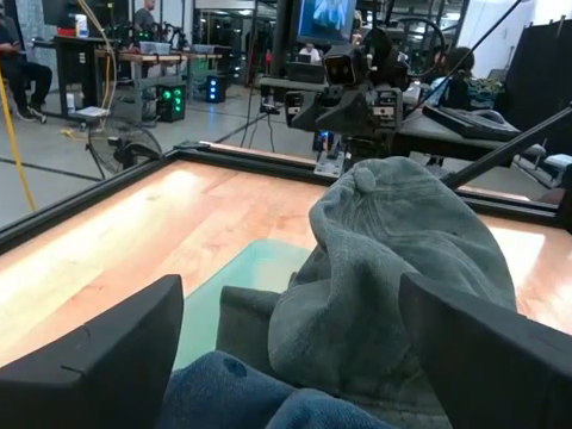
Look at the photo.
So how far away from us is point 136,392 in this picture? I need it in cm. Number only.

7.2

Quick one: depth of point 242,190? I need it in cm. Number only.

66.5

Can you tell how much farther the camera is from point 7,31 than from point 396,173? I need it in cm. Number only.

378.3

